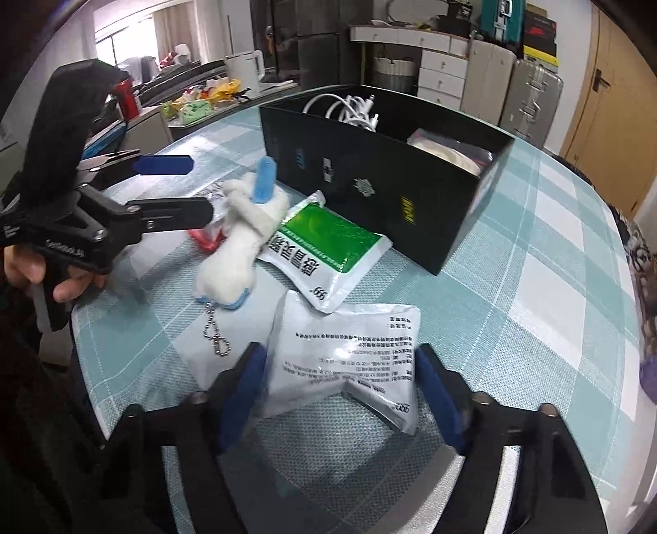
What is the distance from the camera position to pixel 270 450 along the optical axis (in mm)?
97

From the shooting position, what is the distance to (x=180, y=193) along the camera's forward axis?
0.706 feet

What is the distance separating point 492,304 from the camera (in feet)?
0.469

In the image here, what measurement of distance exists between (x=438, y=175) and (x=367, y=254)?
0.062m

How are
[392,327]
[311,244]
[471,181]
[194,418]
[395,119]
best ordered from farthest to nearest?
1. [395,119]
2. [311,244]
3. [392,327]
4. [471,181]
5. [194,418]

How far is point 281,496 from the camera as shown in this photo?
84 millimetres

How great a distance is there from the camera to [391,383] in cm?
10.8

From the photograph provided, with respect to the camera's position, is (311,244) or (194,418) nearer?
(194,418)

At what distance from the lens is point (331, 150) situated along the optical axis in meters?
0.146

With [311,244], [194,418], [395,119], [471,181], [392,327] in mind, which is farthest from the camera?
[395,119]

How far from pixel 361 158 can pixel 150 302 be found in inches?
6.74

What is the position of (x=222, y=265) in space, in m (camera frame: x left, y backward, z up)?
(0.067, -0.132, 0.011)

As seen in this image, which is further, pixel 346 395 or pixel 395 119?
pixel 395 119

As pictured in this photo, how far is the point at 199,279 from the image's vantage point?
13.5 cm

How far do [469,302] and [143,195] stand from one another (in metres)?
0.351

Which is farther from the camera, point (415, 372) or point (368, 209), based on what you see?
point (368, 209)

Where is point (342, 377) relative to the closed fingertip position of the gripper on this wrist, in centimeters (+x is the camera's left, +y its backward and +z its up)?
(0.0, 1.8, -0.7)

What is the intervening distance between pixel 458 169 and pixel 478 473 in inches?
4.59

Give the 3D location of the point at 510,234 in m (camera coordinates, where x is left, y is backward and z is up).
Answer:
(-0.148, -0.182, 0.044)

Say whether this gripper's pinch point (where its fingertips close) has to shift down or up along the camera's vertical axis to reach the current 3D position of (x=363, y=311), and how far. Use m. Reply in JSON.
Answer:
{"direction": "up", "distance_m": 0.022}

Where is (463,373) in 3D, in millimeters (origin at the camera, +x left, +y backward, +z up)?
(-67, -119, -48)

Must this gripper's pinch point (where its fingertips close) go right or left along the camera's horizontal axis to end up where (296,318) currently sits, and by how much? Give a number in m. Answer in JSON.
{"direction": "left", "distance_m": 0.025}

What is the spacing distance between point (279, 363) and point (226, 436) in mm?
53

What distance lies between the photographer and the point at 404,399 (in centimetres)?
10.4

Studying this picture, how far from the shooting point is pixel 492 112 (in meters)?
1.179

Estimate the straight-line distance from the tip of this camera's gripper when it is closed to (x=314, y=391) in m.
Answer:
0.027

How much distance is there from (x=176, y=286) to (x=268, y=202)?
8.7 cm
